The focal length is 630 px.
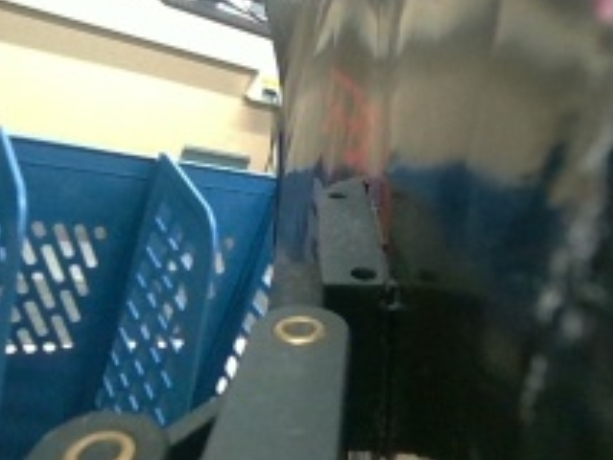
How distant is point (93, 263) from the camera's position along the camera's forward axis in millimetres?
353

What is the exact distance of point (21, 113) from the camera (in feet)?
4.88

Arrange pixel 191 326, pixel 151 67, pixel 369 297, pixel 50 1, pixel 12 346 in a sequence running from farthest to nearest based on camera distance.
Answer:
pixel 151 67
pixel 50 1
pixel 12 346
pixel 191 326
pixel 369 297

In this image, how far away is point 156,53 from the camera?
1.55 metres

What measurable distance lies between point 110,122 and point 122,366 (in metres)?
1.35

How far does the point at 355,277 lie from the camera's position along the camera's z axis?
0.287ft

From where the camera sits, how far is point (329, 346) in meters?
0.07

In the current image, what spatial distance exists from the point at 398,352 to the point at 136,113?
1.62 meters

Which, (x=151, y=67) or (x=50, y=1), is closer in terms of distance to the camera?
(x=50, y=1)

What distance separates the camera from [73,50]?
145.9 cm

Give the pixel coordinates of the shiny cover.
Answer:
(574,139)

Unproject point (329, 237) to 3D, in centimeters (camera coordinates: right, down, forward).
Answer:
(0.4, 0.1, 9.6)

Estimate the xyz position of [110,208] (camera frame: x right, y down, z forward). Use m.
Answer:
(-0.106, -0.012, 0.341)

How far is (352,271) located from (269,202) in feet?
1.01

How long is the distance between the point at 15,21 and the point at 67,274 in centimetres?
124.3

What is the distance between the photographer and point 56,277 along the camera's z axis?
34.7 cm

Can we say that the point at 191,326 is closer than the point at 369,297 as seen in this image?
No

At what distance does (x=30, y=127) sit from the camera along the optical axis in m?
1.51
